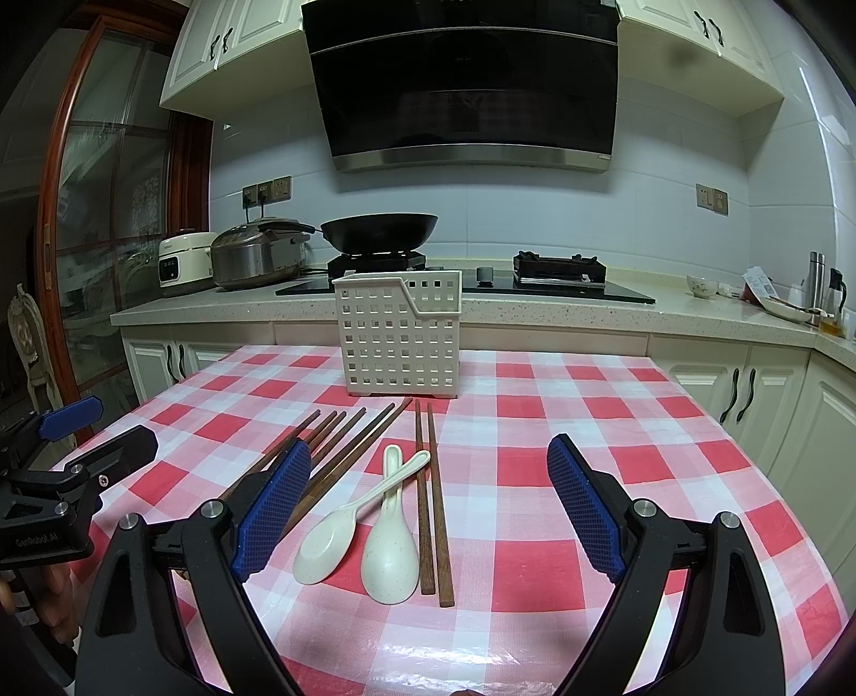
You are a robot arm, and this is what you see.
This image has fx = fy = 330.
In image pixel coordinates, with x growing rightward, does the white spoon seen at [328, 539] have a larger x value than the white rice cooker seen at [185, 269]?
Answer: Yes.
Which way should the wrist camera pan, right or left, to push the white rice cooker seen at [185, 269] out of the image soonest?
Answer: Right.
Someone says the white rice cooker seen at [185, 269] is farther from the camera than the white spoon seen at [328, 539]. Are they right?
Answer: Yes.
